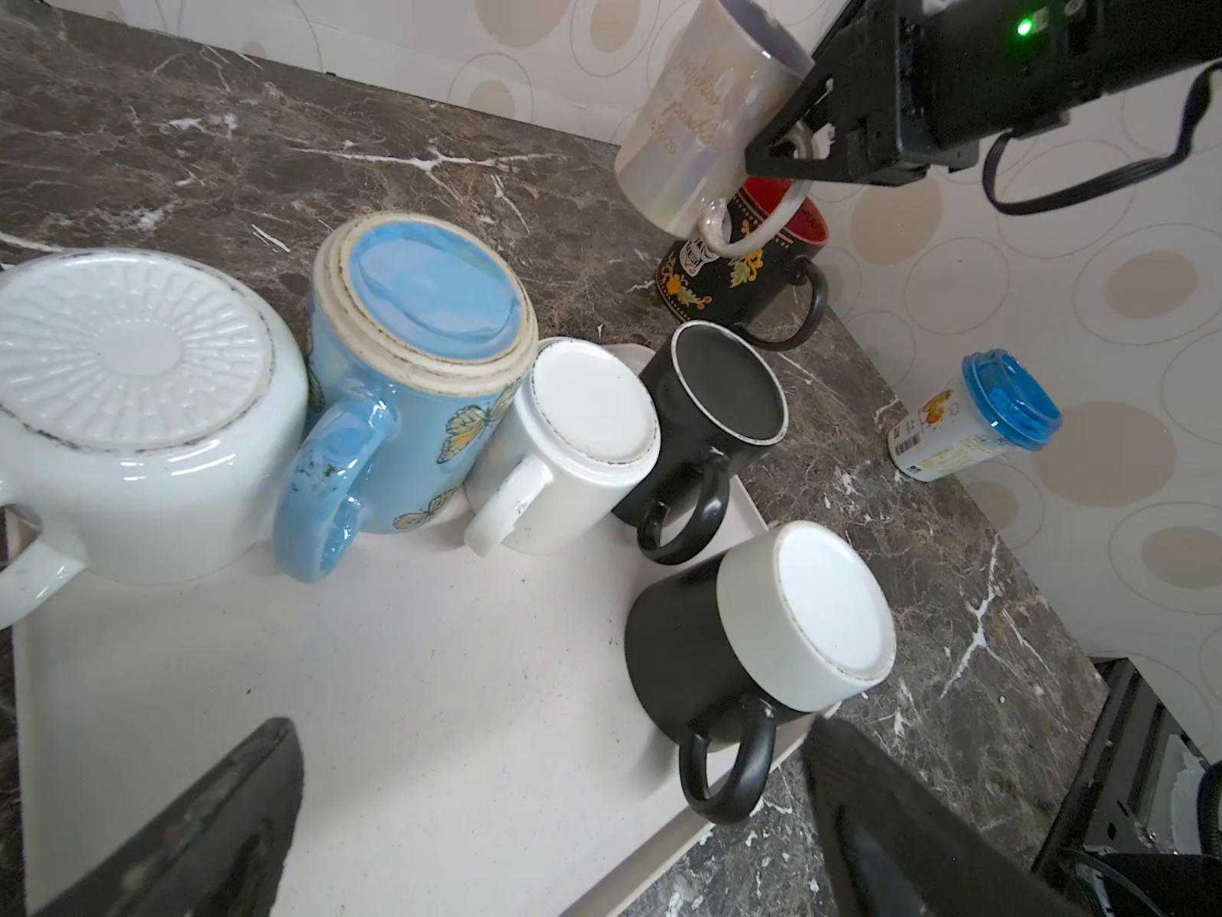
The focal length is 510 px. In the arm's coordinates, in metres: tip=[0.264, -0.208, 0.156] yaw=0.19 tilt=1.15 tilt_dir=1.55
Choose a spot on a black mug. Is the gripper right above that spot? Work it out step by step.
Black mug: pixel (712, 383)
Going straight down, the gripper lands at: (395, 816)
Offset right in the image ≈ 0.116 m
Offset up in the image ≈ 0.174 m
Image right, in the arm's axes = (cos(yaw), sin(yaw)) = (cos(0.19), sin(0.19)) = (0.982, 0.189)
Image up, in the arm's axes = (-sin(yaw), cos(yaw)) = (-0.189, 0.982)
Move = offset right * image right + offset up * image up = 0.116 * (0.982, 0.189) + 0.174 * (-0.189, 0.982) = (0.081, 0.193) m
Target = tip + move = (0.264, -0.208) + (0.081, 0.193) = (0.345, -0.015) m
Distance to move = sqrt(0.081^2 + 0.193^2) = 0.209 m
Lined up (within 0.02 m)? 0.209 >= 0.02, so no
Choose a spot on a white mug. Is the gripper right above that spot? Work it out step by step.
White mug: pixel (570, 450)
Going straight down, the gripper lands at: (395, 816)
Offset right in the image ≈ 0.039 m
Offset up in the image ≈ 0.121 m
Image right, in the arm's axes = (cos(yaw), sin(yaw)) = (cos(0.19), sin(0.19)) = (0.982, 0.189)
Image up, in the arm's axes = (-sin(yaw), cos(yaw)) = (-0.189, 0.982)
Move = offset right * image right + offset up * image up = 0.039 * (0.982, 0.189) + 0.121 * (-0.189, 0.982) = (0.015, 0.126) m
Target = tip + move = (0.264, -0.208) + (0.015, 0.126) = (0.279, -0.082) m
Distance to move = sqrt(0.015^2 + 0.126^2) = 0.127 m
Lined up (within 0.02 m)? 0.127 >= 0.02, so no
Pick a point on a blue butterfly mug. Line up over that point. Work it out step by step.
Blue butterfly mug: pixel (422, 322)
Going straight down, the gripper lands at: (395, 816)
Offset right in the image ≈ -0.035 m (measured in the arm's xy plane; from this camera angle, the point appears right of the landing spot)
Offset up in the image ≈ 0.125 m
Image right, in the arm's axes = (cos(yaw), sin(yaw)) = (cos(0.19), sin(0.19)) = (0.982, 0.189)
Image up, in the arm's axes = (-sin(yaw), cos(yaw)) = (-0.189, 0.982)
Move = offset right * image right + offset up * image up = -0.035 * (0.982, 0.189) + 0.125 * (-0.189, 0.982) = (-0.058, 0.116) m
Target = tip + move = (0.264, -0.208) + (-0.058, 0.116) = (0.206, -0.092) m
Distance to move = sqrt((-0.058)^2 + 0.116^2) = 0.130 m
Lined up before the move (within 0.02 m)? 0.130 >= 0.02, so no
